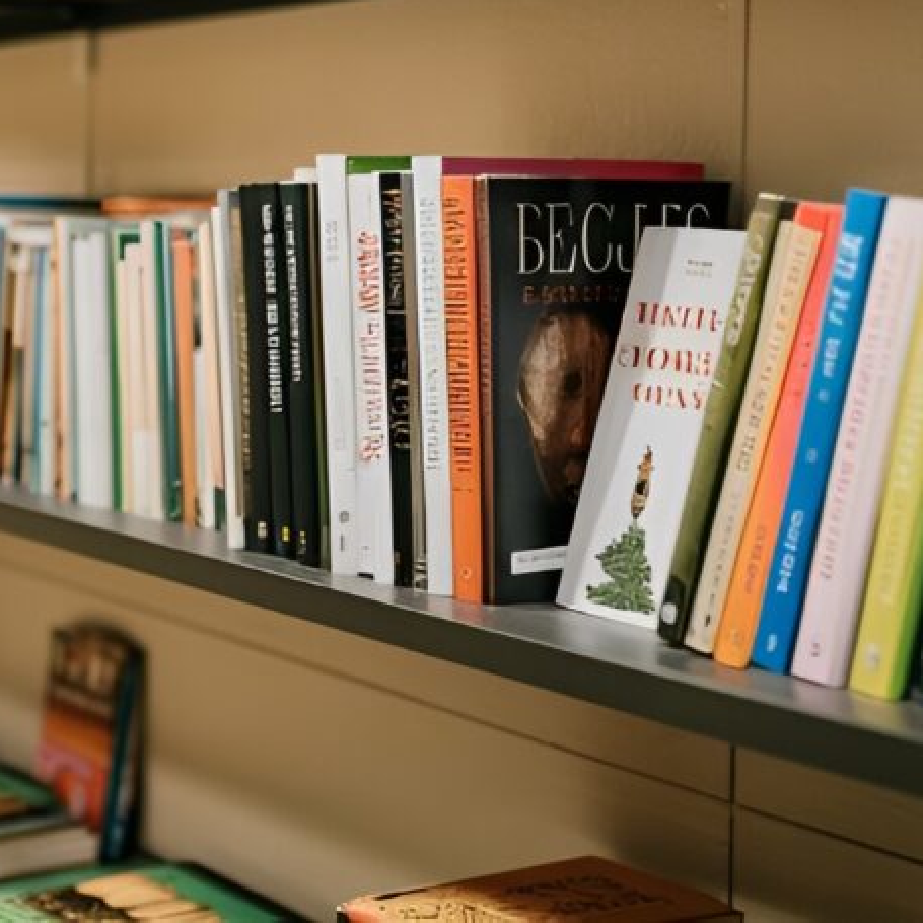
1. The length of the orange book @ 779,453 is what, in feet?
0.7ft.
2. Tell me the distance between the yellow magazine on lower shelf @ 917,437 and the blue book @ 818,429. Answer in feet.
0.2ft.
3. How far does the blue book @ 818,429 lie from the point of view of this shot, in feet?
4.2ft.
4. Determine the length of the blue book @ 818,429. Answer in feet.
0.7ft.
